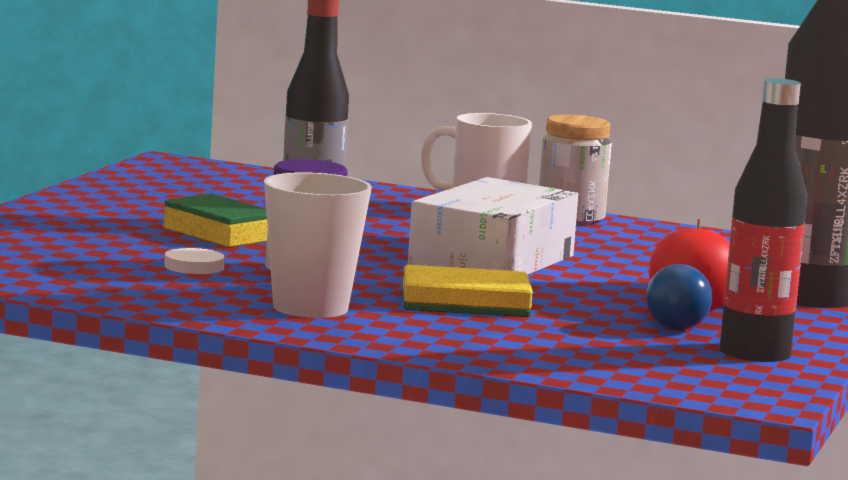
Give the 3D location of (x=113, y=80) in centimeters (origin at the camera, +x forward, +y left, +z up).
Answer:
(552.1, 68.8, 35.3)

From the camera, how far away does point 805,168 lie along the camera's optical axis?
224.6 cm

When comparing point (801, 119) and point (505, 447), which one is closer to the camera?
point (801, 119)

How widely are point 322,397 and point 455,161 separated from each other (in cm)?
53.6

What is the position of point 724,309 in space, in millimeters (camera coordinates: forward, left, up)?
(2088, -252, -58)

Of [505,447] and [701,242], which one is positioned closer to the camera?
[701,242]

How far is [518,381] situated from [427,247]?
35.9 cm

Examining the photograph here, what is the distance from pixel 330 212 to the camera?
208.2 centimetres

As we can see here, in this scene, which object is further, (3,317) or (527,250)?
(527,250)

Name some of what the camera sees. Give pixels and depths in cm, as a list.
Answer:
- box (493, 226): 226.4 cm
- sponge (467, 290): 215.6 cm

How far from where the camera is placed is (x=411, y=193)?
8.667 ft

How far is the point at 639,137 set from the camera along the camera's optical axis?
2787mm

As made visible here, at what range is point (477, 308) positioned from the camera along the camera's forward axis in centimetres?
216.0

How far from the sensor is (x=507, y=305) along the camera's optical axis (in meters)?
2.159

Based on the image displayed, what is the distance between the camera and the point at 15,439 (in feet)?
13.177

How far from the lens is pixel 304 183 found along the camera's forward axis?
85.02 inches

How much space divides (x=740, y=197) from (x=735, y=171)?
27.86 inches

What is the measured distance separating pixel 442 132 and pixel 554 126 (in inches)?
4.62
